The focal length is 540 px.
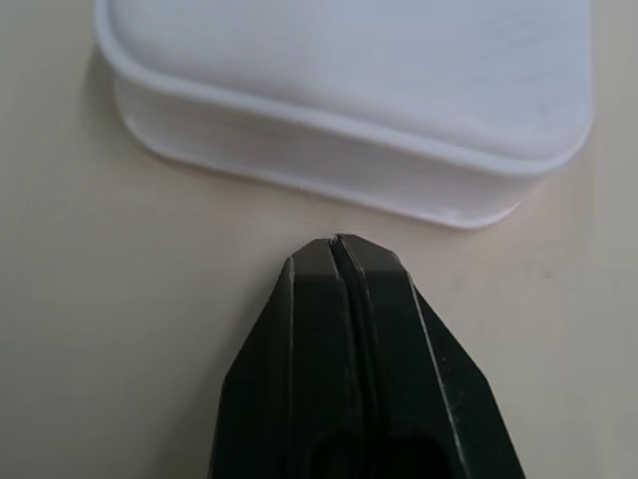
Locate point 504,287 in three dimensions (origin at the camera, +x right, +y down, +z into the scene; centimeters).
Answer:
(3.7, 1.0, 11.2)

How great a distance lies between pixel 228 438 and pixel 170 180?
5.8cm

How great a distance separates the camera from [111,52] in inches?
3.20

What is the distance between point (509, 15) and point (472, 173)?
1.21 inches

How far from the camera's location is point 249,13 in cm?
8.9

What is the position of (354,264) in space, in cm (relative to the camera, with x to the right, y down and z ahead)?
(0.5, 0.3, 7.5)

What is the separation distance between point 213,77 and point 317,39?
0.70 inches

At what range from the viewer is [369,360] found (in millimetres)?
63

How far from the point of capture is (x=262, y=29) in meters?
0.09

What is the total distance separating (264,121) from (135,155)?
34 mm

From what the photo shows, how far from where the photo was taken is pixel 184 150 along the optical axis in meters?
0.10

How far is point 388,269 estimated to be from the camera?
7.5 centimetres

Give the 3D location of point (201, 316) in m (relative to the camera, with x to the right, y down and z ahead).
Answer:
(-0.021, 0.013, 0.094)

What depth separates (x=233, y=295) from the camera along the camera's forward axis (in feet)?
0.32

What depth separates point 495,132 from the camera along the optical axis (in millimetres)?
89

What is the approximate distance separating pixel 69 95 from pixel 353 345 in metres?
0.08

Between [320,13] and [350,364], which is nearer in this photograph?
[350,364]

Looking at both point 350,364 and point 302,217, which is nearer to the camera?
point 350,364

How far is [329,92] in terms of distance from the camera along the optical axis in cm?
8.2

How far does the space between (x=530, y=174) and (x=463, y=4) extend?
3.3cm

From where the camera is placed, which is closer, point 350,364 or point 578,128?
point 350,364
